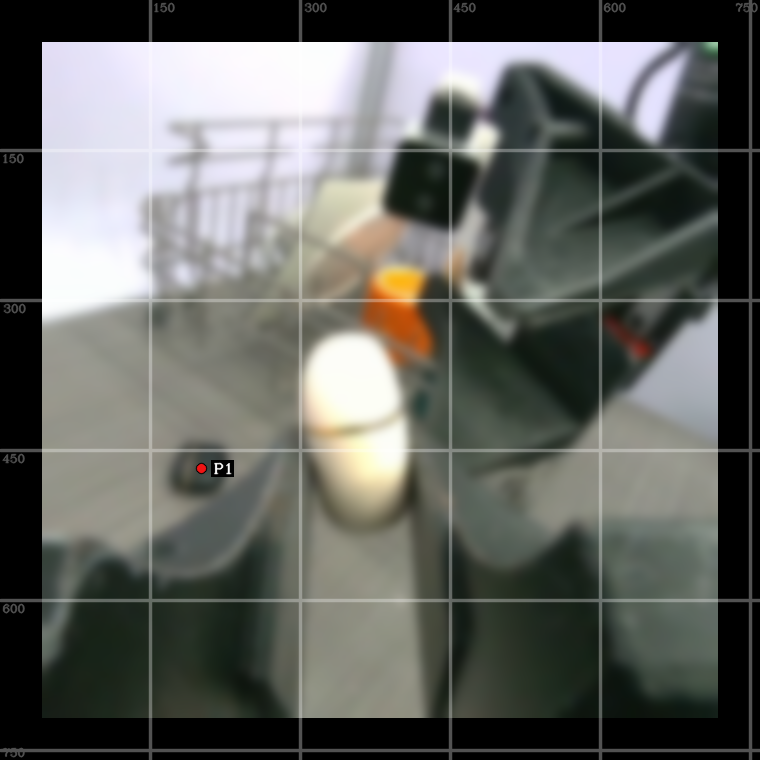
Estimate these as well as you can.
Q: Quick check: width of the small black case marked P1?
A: 5 centimetres
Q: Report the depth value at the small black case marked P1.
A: 48 centimetres
